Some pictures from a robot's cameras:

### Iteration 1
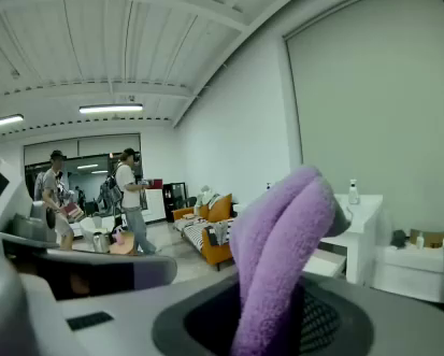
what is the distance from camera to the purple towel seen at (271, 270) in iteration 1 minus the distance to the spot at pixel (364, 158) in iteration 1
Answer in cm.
-84 cm

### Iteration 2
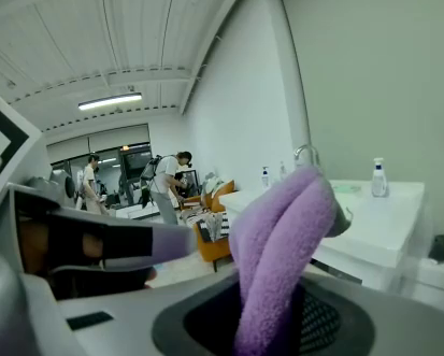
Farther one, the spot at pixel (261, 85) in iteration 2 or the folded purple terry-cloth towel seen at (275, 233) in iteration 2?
the spot at pixel (261, 85) in iteration 2

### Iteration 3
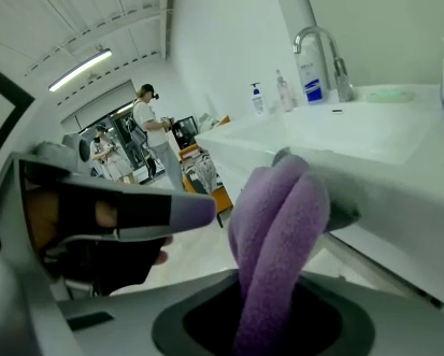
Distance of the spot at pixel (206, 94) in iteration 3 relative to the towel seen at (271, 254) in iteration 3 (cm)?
233 cm
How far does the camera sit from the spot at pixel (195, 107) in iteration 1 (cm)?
350 cm
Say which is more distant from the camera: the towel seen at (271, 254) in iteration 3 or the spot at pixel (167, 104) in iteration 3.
the spot at pixel (167, 104) in iteration 3
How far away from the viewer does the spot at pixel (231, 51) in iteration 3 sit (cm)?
106 cm
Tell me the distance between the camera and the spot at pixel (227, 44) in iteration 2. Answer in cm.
173 cm
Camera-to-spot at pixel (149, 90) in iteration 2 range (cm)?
344 cm
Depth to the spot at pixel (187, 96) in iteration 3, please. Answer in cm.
338 cm
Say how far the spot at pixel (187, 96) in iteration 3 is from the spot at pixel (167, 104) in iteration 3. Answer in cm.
97 cm
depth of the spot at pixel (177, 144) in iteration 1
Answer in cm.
496 cm
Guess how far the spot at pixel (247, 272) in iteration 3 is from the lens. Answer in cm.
8 cm
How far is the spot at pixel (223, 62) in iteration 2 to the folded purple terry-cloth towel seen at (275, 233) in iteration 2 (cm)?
238 cm
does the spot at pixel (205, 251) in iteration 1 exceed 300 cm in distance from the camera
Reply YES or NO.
NO
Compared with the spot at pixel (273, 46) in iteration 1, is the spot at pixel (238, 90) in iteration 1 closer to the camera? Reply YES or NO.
NO
